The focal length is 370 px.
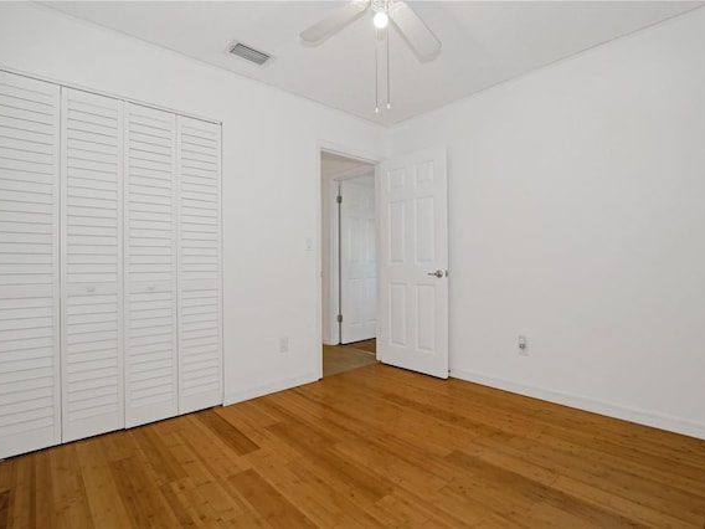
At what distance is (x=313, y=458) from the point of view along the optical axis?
6.69ft

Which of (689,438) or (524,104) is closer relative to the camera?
(689,438)

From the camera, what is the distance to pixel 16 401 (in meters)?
2.10

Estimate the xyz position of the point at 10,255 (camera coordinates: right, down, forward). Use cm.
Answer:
(-189, -5, 208)

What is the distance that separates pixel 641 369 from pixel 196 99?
3611mm

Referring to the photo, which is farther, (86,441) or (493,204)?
(493,204)

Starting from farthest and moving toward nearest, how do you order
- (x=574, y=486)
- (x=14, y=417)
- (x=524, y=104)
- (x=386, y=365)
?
1. (x=386, y=365)
2. (x=524, y=104)
3. (x=14, y=417)
4. (x=574, y=486)

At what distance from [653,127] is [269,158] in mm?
2752

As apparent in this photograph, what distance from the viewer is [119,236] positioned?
7.91ft

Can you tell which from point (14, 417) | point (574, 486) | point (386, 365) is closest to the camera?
point (574, 486)

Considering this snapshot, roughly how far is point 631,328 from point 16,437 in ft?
12.4

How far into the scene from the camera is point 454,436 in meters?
2.26

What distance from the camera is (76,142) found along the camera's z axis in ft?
7.47

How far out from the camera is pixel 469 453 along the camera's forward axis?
2.05m

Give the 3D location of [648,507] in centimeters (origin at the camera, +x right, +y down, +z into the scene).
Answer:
(131, 107, 157)

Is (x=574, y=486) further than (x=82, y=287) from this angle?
No

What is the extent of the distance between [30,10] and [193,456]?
8.80ft

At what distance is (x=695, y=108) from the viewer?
7.04ft

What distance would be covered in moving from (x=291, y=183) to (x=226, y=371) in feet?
5.38

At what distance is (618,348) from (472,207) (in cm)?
155

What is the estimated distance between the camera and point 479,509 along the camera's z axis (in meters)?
1.58

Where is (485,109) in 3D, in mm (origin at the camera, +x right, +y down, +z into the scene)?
(1169, -1347, 3151)

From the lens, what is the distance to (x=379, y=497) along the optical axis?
169cm
